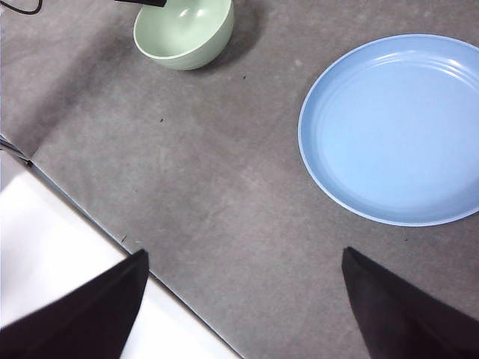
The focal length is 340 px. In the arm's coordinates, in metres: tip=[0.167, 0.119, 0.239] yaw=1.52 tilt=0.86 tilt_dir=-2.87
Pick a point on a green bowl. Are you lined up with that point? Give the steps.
Green bowl: pixel (183, 34)
Spot straight below the gripper: (326, 304)
Error right in the picture ≈ -0.166 m
Error up in the picture ≈ 0.370 m
Picture right, in the arm's axes = (cos(yaw), sin(yaw)) = (cos(1.52), sin(1.52)) = (0.051, 0.999)
Picture up, in the arm's axes = (-sin(yaw), cos(yaw)) = (-0.999, 0.051)
Move = error right × picture right + error up × picture up = -0.166 × (0.051, 0.999) + 0.370 × (-0.999, 0.051) = (-0.378, -0.147) m
New position = tip + move = (0.167, 0.119) + (-0.378, -0.147) = (-0.211, -0.028) m
Length of the move = √((-0.378)² + (-0.147)²) = 0.406 m
Lined up (within 0.02 m)? 0.406 ≥ 0.02, so no
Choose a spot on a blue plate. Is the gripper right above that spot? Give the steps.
Blue plate: pixel (388, 127)
Spot straight below the gripper: (326, 304)
Error right in the picture ≈ 0.080 m
Error up in the picture ≈ 0.169 m
Picture right, in the arm's axes = (cos(yaw), sin(yaw)) = (cos(1.52), sin(1.52)) = (0.051, 0.999)
Picture up, in the arm's axes = (-sin(yaw), cos(yaw)) = (-0.999, 0.051)
Move = error right × picture right + error up × picture up = 0.080 × (0.051, 0.999) + 0.169 × (-0.999, 0.051) = (-0.165, 0.089) m
New position = tip + move = (0.167, 0.119) + (-0.165, 0.089) = (0.002, 0.208) m
Length of the move = √((-0.165)² + 0.089²) = 0.187 m
Lined up (within 0.02 m)? 0.187 ≥ 0.02, so no
